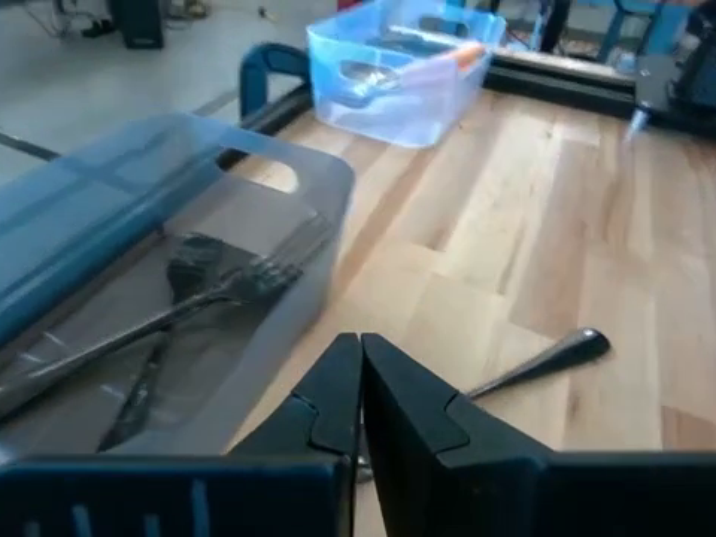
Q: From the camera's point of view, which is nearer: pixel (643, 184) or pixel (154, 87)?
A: pixel (643, 184)
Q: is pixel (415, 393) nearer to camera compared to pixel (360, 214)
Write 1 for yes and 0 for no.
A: 1
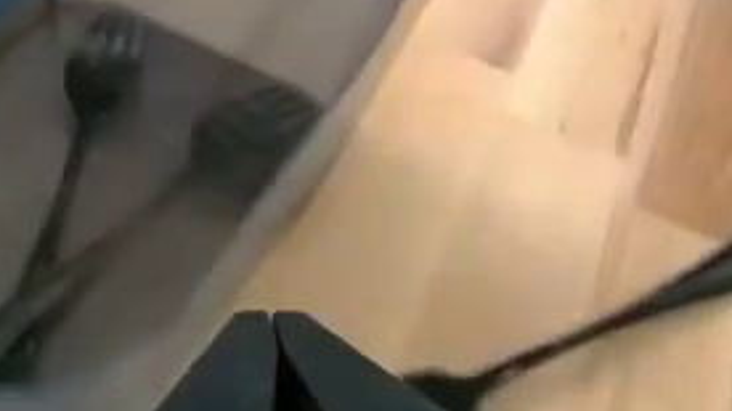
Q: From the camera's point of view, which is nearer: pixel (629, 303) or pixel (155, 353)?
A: pixel (155, 353)
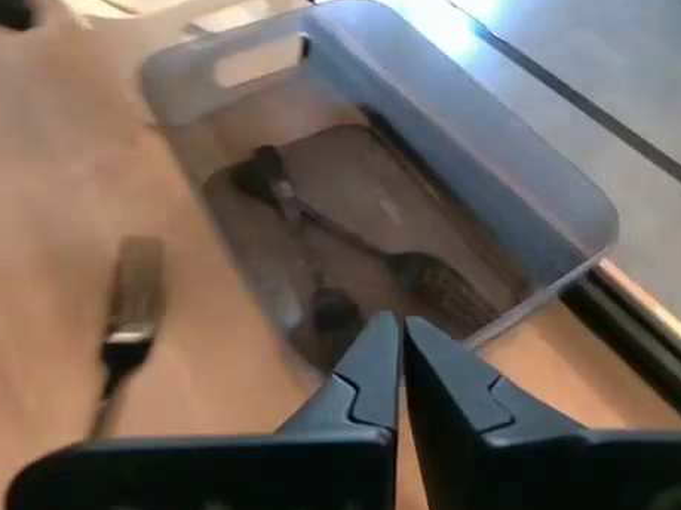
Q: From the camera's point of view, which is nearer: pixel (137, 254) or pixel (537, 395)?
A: pixel (537, 395)
